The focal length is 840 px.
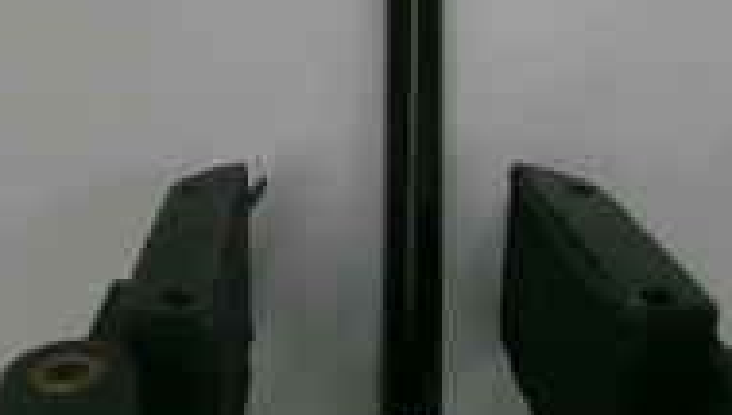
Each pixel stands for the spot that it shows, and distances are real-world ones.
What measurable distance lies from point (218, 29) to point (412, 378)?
54 mm

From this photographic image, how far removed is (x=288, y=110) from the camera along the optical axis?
11.4 centimetres

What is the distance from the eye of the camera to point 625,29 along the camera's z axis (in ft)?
0.38

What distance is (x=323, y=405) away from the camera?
11.2 cm

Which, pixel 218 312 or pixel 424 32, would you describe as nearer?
pixel 218 312

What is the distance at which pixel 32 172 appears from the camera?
11.3 centimetres

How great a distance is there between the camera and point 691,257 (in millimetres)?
114

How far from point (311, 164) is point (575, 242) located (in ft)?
0.15

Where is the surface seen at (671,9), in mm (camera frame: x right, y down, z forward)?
(41, -27, 116)

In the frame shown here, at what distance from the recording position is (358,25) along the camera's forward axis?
115 mm

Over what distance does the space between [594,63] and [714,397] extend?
5.8 centimetres

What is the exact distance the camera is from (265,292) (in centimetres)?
11.3

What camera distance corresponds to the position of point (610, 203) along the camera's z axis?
8.4 centimetres

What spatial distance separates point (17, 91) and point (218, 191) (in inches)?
1.75

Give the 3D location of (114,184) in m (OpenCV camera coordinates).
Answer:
(-0.035, -0.003, 0.113)

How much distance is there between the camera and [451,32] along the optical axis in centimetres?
11.5

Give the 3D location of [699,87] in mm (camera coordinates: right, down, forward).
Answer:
(44, -16, 115)

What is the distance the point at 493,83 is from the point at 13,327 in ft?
0.24

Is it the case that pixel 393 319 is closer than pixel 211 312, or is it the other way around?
pixel 211 312

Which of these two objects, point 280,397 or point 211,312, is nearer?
point 211,312

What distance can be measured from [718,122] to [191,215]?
0.07 meters
